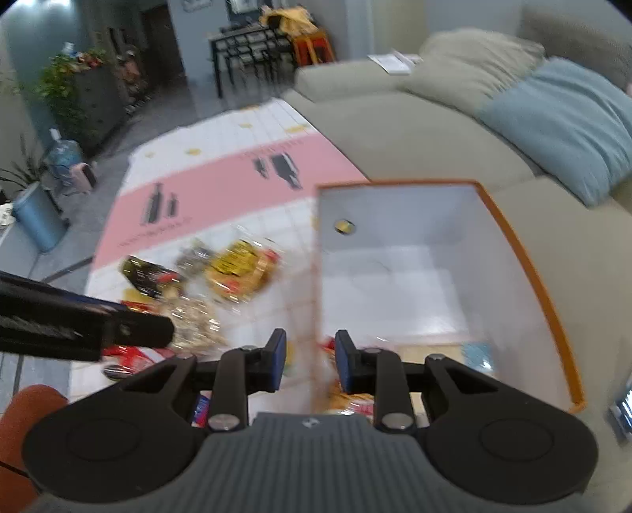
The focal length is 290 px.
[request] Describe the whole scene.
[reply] A black gripper reaches over a table with a white and pink cover, where several snack packets lie beside an open white box with an orange-brown rim. A light-coloured sofa with cushions stands to the right. Plants, a water bottle and a dark table are in the background.
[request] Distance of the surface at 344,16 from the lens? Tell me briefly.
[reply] Close to 181.8 centimetres.
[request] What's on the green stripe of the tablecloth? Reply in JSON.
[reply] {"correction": "the stripe is pink, not green", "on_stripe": "dark printed bottle-like shapes"}
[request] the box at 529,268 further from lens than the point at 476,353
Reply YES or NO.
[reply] NO
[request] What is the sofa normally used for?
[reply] It is normally used for sitting or lounging on.
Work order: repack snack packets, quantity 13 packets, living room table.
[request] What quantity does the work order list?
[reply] The work order lists 13 packets.
